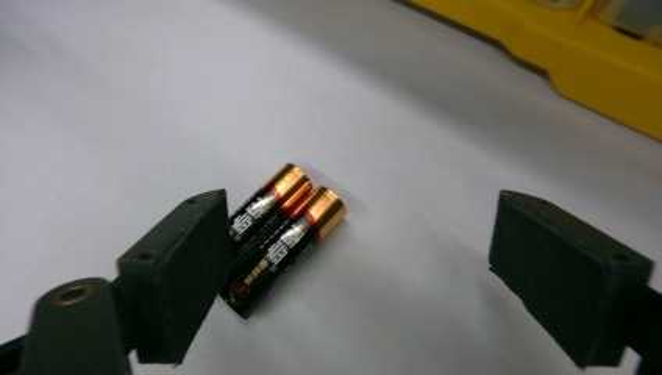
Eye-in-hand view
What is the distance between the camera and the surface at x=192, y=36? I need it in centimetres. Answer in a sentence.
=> The camera is separated from the surface at x=192, y=36 by 17.7 centimetres.
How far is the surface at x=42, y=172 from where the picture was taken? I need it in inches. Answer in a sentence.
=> Measured from the camera, the surface at x=42, y=172 is 5.5 inches away.
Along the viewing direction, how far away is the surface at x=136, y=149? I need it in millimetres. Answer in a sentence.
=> Along the camera's viewing axis, the surface at x=136, y=149 is 144 millimetres out.
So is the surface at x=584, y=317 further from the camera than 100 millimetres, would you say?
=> nope
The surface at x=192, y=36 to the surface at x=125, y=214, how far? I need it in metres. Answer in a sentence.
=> Taking depth into account, the surface at x=192, y=36 and the surface at x=125, y=214 are 0.102 metres apart.
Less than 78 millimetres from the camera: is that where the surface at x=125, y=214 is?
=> nope
